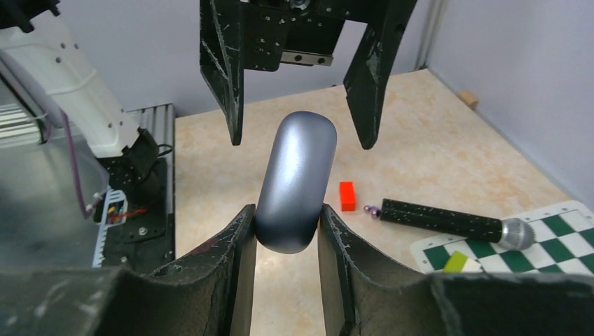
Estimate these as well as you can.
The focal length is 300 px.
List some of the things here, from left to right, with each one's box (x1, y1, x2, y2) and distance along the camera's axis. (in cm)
1. red block: [340, 181, 357, 211], 54.3 cm
2. black microphone: [364, 199, 535, 250], 45.6 cm
3. green checkered board: [411, 201, 594, 276], 50.2 cm
4. small wooden block: [457, 90, 478, 111], 76.0 cm

